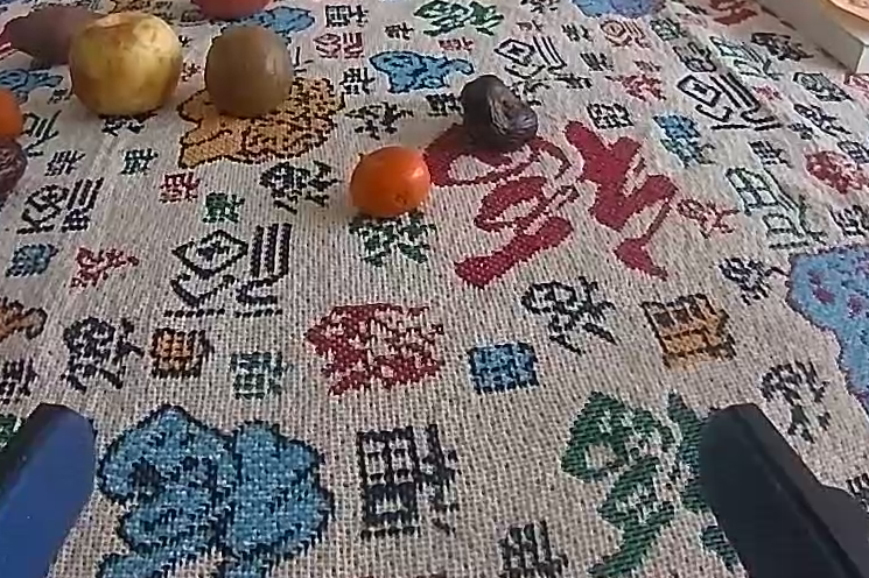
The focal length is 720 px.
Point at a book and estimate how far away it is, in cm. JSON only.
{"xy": [843, 8], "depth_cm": 43.1}
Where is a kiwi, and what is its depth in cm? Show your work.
Position in the image: (249, 70)
Opposite edges: (248, 25), (248, 119)
Apparent size = 119 − 25 = 94 px
Physical size ≈ 4.9 cm
Distance from the camera = focal length × physical size ÷ apparent size = 720 × 4.9 ÷ 94 = 37.5 cm
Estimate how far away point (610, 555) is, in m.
0.179
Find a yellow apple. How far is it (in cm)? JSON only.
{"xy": [126, 64], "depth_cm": 34.9}
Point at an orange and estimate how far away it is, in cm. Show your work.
Position in the image: (391, 181)
Opposite edges: (347, 192), (431, 171)
Apparent size = √((431 − 347)² + (192 − 171)²) = 87 px
Physical size ≈ 3.6 cm
Distance from the camera = focal length × physical size ÷ apparent size = 720 × 3.6 ÷ 87 = 29.8 cm
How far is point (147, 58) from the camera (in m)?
0.354
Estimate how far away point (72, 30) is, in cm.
42.1
